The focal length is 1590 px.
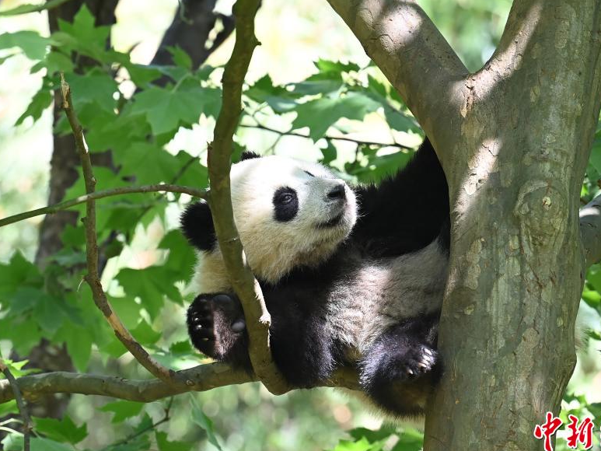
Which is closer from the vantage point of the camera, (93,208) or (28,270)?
(93,208)

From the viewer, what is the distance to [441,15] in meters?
18.1

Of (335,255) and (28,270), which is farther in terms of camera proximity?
(28,270)

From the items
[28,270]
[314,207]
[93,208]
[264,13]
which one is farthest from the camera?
[264,13]

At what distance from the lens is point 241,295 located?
12.6 ft

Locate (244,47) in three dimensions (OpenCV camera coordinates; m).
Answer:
(-0.11, -0.35, 3.14)

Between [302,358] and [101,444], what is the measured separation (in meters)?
16.8

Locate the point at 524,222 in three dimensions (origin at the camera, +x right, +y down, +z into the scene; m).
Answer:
(0.54, -0.01, 3.85)

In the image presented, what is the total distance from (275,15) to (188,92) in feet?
40.9

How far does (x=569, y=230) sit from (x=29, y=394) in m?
2.24

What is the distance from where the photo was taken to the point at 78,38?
7156mm

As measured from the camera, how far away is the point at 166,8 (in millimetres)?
18834

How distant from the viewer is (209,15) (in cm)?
967

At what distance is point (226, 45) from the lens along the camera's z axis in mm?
18409

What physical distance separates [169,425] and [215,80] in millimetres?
7624

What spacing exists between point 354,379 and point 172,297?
2079 mm

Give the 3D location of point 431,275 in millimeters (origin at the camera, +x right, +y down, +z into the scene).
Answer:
(487, 186, 5885)

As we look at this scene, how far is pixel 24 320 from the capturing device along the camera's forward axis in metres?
7.31

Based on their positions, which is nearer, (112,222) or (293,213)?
(293,213)

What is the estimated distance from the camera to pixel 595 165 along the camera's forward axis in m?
5.82

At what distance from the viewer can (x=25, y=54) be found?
6.31m

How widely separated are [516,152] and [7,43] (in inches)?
116

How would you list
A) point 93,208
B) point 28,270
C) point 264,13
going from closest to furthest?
1. point 93,208
2. point 28,270
3. point 264,13
